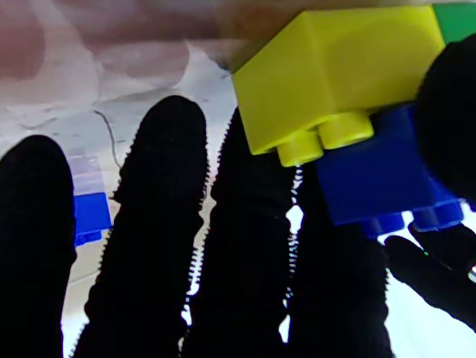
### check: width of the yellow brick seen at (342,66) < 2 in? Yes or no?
yes

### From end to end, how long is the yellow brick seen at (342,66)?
1.6 in

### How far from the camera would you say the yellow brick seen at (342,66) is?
3.4 in

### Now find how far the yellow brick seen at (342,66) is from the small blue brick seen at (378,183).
0.9 in

